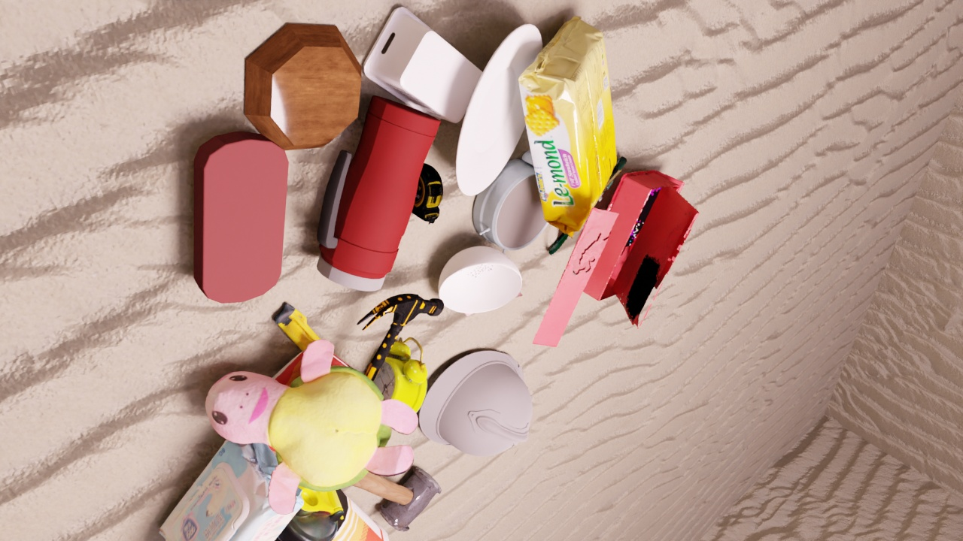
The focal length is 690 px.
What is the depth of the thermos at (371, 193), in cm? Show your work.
Edges: (402, 105), (339, 284)
True size across the line of sight: about 20.4 cm
Size in pixels = sqrt((402 - 339)^2 + (284 - 105)^2) = 190 px
Depth = focal length * true size / size in pixels = 690 * 20.4 / 190 = 74.1 cm
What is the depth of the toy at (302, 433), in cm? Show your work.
Edges: (206, 399), (412, 460)
True size across the line of sight: about 24.2 cm
Size in pixels = sqrt((412 - 206)^2 + (460 - 399)^2) = 215 px
Depth = focal length * true size / size in pixels = 690 * 24.2 / 215 = 77.7 cm
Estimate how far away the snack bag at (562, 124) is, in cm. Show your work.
Edges: (558, 30), (582, 227)
True size across the line of sight: about 25.5 cm
Size in pixels = sqrt((582 - 558)^2 + (227 - 30)^2) = 198 px
Depth = focal length * true size / size in pixels = 690 * 25.5 / 198 = 88.9 cm
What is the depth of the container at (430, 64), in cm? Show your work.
Edges: (377, 37), (470, 101)
True size across the line of sight: about 12.1 cm
Size in pixels = sqrt((470 - 377)^2 + (101 - 37)^2) = 113 px
Depth = focal length * true size / size in pixels = 690 * 12.1 / 113 = 73.9 cm
